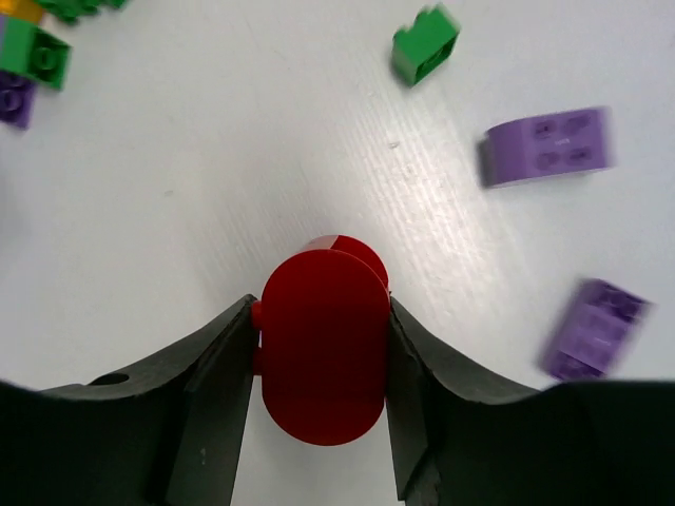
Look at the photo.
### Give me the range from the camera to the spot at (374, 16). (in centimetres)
26.0 centimetres

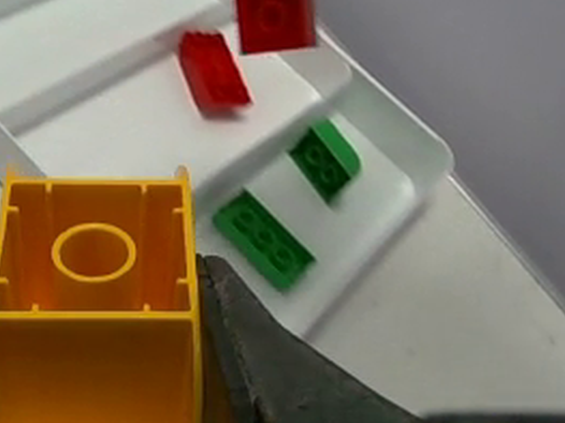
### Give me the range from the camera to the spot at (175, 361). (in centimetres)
12.3 centimetres

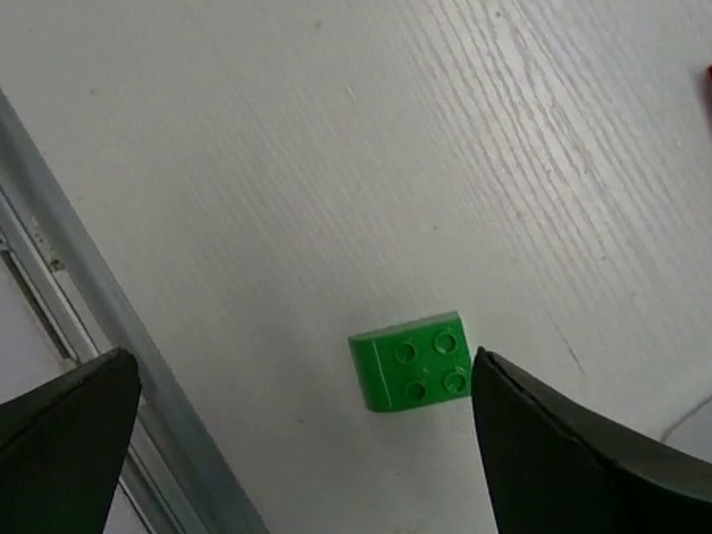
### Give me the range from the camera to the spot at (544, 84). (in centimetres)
25.0 centimetres

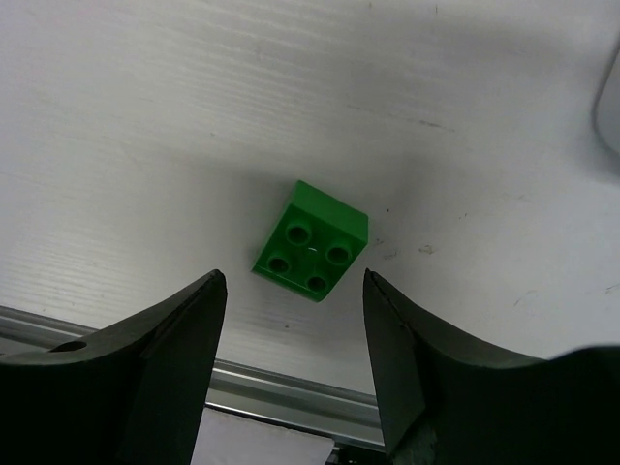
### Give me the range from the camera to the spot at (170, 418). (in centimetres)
9.1 centimetres

